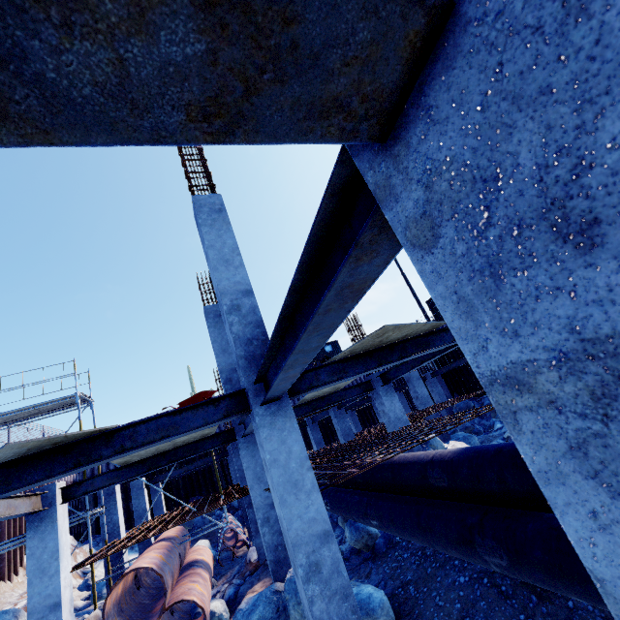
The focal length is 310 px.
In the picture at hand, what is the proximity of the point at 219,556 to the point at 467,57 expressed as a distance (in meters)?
18.6

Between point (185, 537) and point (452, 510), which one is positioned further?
point (185, 537)

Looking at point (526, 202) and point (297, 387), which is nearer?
point (526, 202)

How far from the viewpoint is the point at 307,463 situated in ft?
15.4

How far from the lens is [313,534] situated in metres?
4.29

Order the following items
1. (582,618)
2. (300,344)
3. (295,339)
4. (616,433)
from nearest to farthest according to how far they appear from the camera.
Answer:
(616,433)
(300,344)
(295,339)
(582,618)

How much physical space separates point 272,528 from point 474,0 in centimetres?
1019

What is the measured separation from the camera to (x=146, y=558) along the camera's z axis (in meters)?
7.83

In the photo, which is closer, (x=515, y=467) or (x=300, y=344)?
(x=300, y=344)

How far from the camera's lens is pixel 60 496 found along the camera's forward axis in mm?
7758

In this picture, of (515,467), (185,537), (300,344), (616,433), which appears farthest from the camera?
(185,537)

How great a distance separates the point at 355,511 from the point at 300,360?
20.0 ft

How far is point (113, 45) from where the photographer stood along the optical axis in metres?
0.53

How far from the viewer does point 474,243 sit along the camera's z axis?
74cm

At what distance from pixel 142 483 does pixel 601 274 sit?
20.3 m

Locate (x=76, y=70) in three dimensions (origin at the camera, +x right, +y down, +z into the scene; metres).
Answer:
(-0.41, -0.42, 0.54)

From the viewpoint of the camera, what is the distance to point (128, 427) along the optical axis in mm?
4555

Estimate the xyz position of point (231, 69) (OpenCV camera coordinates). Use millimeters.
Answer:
(-159, -483, 623)

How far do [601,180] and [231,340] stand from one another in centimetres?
540

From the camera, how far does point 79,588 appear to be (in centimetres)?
1480

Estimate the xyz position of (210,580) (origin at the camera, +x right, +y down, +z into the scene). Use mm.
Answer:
(-3213, 8762, 10031)

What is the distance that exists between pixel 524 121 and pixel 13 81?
3.00 feet

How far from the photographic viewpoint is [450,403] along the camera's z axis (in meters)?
12.4
